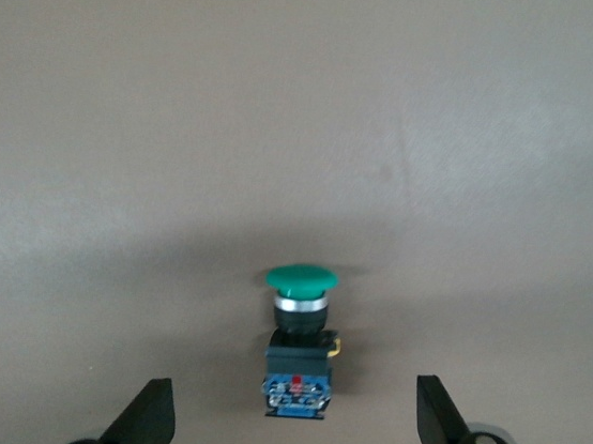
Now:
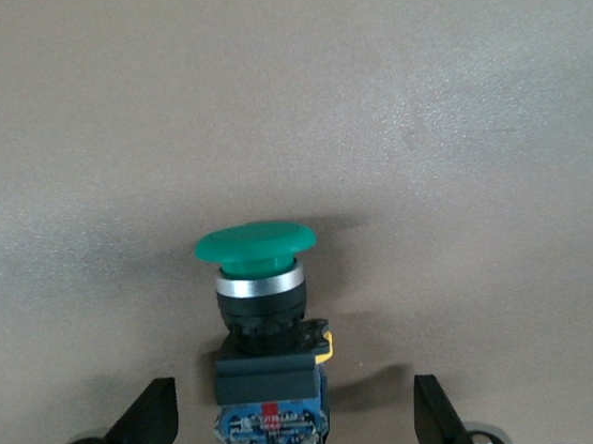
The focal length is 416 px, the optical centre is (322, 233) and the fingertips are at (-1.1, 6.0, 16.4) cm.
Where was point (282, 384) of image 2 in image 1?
[306, 365]
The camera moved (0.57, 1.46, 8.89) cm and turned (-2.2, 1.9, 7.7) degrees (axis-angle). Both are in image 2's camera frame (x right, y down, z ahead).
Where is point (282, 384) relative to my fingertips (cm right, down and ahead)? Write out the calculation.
Match in image 1: (306, 365)
Lens distortion: small
With the camera's turn undone = (306, 365) rotated by (2.2, -1.9, -7.7) degrees = (309, 350)
Disparity in y = 350 − 384 = -34 px
Pixels from centre = 350 − 233 = 117 px
Depth = (focal length × move down − pixels from centre × move ahead) / disparity = (416 × 1.46 − 117 × 8.89) / (-34) = (607.36 − 1040.13) / (-34) = -432.77 / (-34) = 12.7 cm
Right of the camera = (x − centre x) × depth / focal length = (282 − 322) × 12.7 / 416 = -1.2 cm
Down from the camera = (y − centre y) × depth / focal length = (384 − 233) × 12.7 / 416 = 4.6 cm
From the fingertips = (right, down, depth) − fingertips = (-1.2, 4.6, 12.7) − (-1.1, 6.0, 16.4) = (-0.1, -1.4, -3.7) cm
Between the fingers? maybe
